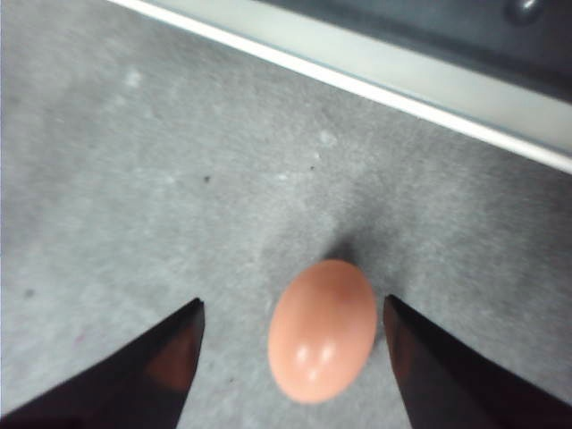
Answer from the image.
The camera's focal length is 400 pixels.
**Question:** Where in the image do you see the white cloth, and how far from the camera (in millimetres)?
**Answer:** Not in view

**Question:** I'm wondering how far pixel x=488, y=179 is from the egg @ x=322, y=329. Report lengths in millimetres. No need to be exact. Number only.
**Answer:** 104

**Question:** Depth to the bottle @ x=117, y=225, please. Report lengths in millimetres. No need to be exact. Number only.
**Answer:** Not in frame

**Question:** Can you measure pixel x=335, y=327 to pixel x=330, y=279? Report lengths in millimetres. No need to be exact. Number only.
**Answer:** 19

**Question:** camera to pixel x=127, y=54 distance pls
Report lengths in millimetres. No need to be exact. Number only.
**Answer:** 243

